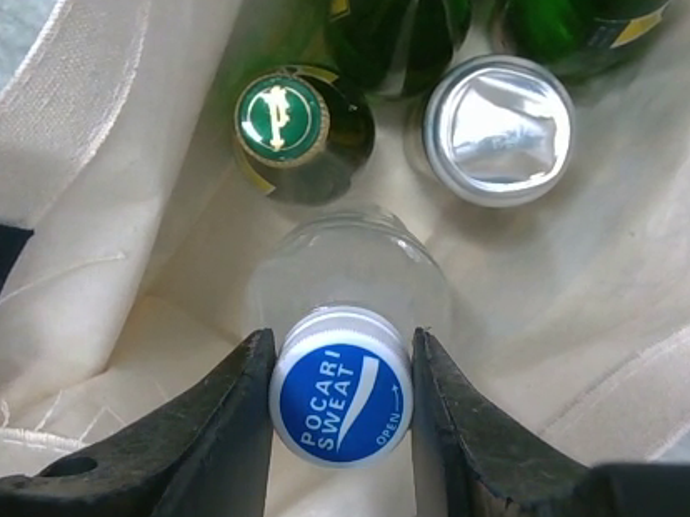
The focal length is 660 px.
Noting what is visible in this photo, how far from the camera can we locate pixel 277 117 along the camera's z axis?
194mm

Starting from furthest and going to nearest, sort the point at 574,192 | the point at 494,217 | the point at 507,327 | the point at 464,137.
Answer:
1. the point at 494,217
2. the point at 574,192
3. the point at 507,327
4. the point at 464,137

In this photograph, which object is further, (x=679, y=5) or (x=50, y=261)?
(x=679, y=5)

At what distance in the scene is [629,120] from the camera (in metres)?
0.28

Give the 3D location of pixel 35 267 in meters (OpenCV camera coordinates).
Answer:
(-0.082, 0.002, 0.175)

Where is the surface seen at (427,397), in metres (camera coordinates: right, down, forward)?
(0.014, 0.023, 0.107)

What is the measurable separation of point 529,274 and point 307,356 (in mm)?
171

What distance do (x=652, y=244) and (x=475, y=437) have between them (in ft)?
0.51

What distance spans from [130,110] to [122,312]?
0.07m

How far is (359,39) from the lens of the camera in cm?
27.5

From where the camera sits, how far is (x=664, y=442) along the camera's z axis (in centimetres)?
14.8

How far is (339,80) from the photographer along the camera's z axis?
0.27m

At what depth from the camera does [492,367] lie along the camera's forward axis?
23.0cm

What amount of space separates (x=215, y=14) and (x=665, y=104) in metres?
0.18

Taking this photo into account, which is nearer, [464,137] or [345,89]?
[464,137]

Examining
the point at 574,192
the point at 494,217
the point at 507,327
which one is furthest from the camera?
the point at 494,217

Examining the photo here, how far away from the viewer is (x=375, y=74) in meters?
0.30

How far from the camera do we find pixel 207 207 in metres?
0.38

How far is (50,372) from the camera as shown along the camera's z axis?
19.9 cm

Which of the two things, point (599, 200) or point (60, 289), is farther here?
point (599, 200)

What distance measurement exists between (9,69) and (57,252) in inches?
9.85

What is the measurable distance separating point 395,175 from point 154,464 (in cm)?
31.6

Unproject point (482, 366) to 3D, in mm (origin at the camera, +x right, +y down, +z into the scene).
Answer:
(50, 39, 237)
